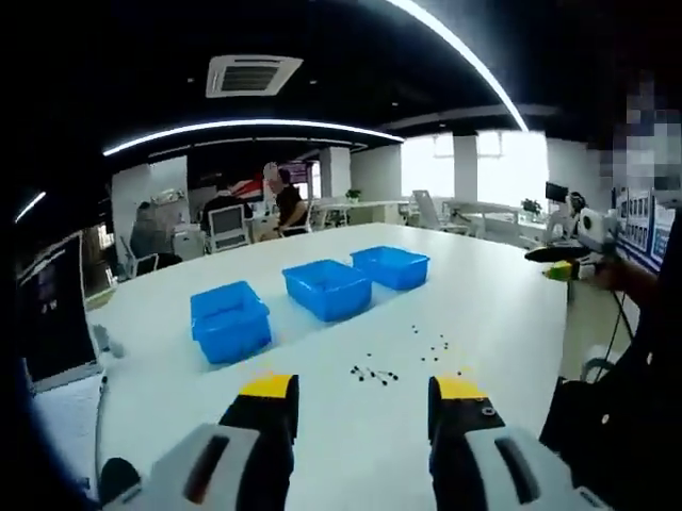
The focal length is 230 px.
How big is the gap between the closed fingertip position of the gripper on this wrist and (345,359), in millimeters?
164

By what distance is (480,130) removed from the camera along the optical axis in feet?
11.29

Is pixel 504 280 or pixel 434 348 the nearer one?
pixel 434 348

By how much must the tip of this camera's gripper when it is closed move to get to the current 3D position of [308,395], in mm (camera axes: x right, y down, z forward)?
(-51, 80, 95)

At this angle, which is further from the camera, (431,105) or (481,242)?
(431,105)

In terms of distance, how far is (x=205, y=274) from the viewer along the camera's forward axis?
2.072ft

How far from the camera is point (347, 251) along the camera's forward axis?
79.2 centimetres

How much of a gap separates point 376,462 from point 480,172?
5.18 meters

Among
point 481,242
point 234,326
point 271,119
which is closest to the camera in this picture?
point 234,326

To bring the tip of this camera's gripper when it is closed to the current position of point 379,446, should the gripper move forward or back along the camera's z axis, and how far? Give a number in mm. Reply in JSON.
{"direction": "forward", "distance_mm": 34}

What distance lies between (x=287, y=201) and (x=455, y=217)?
363.0 centimetres

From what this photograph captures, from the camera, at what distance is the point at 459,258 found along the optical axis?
0.68m

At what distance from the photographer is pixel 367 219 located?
14.715 feet

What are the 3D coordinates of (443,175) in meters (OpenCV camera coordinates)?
(1.937, -2.269, 4.389)

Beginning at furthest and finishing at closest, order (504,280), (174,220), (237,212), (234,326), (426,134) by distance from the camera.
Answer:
(426,134)
(174,220)
(237,212)
(504,280)
(234,326)

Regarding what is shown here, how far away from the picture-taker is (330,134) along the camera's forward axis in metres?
4.28

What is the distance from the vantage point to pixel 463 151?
3.96 m

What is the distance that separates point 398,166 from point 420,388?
540.6 cm

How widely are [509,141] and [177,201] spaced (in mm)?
6291

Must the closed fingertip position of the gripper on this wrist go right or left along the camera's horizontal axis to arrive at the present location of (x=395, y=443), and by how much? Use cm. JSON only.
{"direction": "right", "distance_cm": 3.8}

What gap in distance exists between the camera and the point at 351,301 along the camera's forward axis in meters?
0.38

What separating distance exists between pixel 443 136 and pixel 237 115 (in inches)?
164.78

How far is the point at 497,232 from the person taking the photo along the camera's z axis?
6.156 ft

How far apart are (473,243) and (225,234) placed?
97.87 inches

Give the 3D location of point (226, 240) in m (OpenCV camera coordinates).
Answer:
(-1.527, -0.429, 2.289)

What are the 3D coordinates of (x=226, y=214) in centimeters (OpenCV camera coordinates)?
(-148.7, -71.0, 218.1)

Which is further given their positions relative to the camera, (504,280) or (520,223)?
(520,223)
